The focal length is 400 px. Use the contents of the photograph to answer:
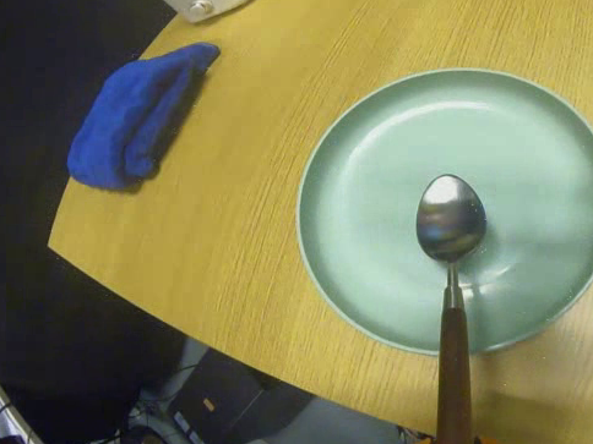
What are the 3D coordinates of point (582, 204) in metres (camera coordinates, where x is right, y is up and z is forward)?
(0.166, 0.018, 0.196)

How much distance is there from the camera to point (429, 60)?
0.989 ft

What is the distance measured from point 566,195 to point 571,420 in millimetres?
164

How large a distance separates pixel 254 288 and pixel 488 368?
0.604 feet

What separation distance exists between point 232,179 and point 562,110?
0.881 feet

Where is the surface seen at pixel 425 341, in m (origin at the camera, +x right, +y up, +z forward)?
(0.074, -0.081, 0.216)

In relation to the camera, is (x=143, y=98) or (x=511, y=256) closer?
(x=511, y=256)

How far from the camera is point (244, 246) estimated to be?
324 mm

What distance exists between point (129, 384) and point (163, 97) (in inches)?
44.92

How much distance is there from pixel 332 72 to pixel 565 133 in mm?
213

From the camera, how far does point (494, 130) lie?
0.24 metres

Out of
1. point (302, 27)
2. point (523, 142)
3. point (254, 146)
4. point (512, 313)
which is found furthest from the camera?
point (302, 27)

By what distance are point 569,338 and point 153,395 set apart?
141.2 cm

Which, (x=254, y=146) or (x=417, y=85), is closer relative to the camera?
(x=417, y=85)

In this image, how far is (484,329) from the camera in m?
0.20

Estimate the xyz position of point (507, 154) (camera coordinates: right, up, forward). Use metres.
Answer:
(0.134, 0.056, 0.236)

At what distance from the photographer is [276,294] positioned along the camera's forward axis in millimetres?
297

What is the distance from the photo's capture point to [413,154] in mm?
269

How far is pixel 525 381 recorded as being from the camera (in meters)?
0.19

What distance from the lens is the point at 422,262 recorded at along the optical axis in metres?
0.24

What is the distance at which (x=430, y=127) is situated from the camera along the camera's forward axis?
0.883ft

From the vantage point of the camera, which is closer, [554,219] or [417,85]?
[554,219]

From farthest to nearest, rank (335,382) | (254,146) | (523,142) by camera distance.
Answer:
(254,146), (335,382), (523,142)
